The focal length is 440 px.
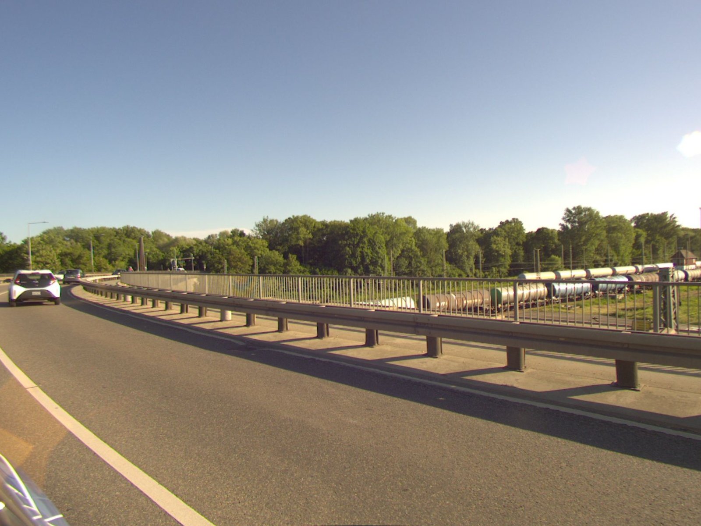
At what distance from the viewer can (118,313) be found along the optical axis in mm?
14412

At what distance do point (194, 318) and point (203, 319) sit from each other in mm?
551

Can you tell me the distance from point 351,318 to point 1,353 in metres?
6.06

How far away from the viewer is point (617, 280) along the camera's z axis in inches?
287

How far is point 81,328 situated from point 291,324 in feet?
17.5

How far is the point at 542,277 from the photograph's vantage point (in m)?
8.15

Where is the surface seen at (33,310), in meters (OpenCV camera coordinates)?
(-11.13, 1.64, 15.74)

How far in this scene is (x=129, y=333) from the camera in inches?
396

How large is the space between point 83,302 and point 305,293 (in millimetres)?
12408

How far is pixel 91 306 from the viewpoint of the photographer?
17.7 meters

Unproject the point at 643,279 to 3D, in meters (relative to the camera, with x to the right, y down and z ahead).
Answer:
(4.82, 0.26, 7.03)

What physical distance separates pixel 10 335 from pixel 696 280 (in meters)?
13.3

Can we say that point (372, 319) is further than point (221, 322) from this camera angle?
No

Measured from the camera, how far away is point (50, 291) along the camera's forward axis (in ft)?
58.9

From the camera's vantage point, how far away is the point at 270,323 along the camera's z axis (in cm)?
1041

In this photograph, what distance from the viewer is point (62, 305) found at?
60.9 feet

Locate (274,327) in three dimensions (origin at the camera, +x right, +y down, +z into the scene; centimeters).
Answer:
(-168, 139, 975)

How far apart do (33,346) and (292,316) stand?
482 cm

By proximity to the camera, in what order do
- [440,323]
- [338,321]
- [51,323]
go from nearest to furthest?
[440,323], [338,321], [51,323]

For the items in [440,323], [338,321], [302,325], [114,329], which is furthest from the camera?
[114,329]

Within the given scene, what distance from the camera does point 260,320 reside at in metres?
11.0

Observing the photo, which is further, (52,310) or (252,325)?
(52,310)

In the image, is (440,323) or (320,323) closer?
(440,323)
